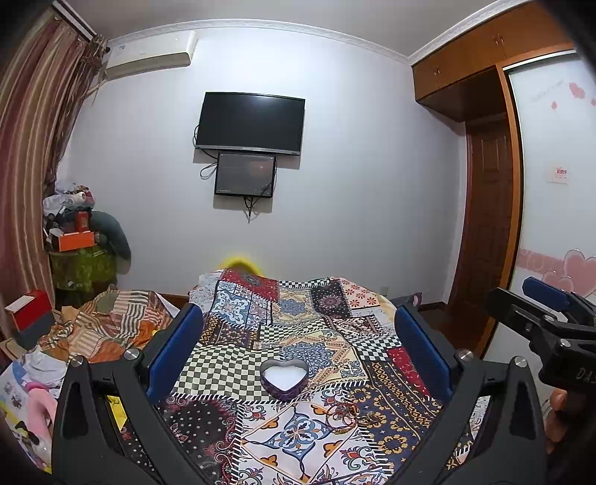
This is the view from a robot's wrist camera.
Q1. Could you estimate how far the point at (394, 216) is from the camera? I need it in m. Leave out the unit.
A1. 1.79

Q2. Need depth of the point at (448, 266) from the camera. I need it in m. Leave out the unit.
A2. 2.03

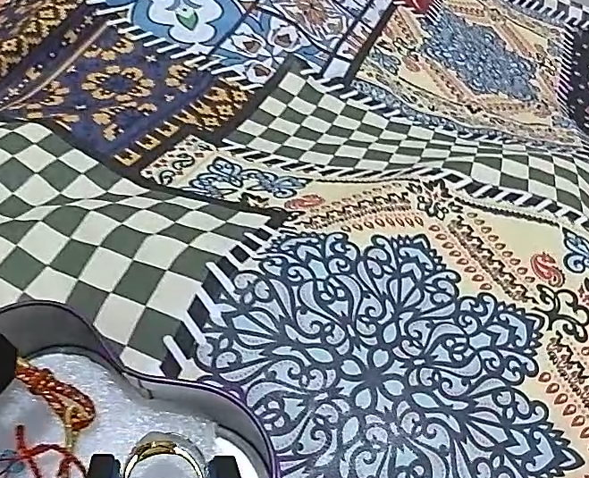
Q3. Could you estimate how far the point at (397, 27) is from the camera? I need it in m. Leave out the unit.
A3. 0.44

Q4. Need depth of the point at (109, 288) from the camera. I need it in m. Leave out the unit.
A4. 0.18

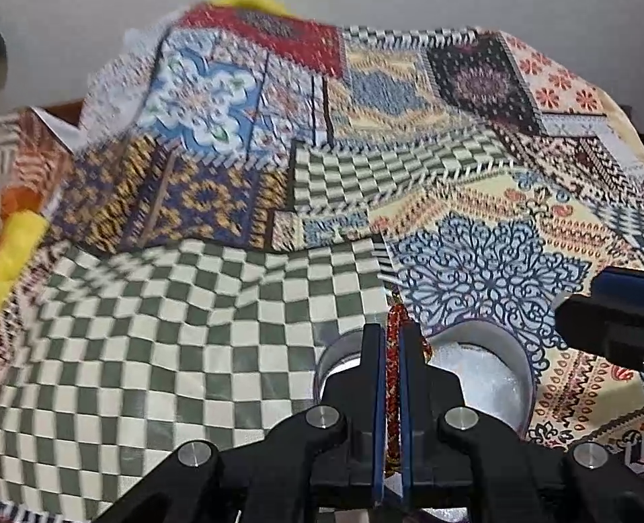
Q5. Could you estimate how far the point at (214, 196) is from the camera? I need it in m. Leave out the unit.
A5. 0.34

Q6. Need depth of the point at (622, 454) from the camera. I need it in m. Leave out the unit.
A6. 0.14

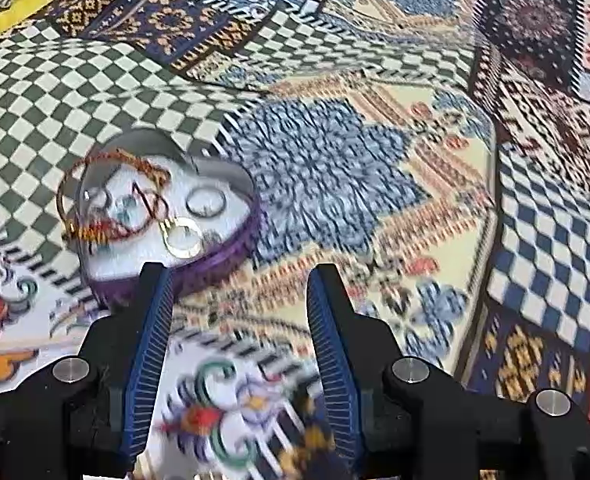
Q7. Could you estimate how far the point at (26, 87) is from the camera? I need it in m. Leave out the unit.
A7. 0.30

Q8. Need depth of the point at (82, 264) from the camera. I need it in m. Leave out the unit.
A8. 0.22

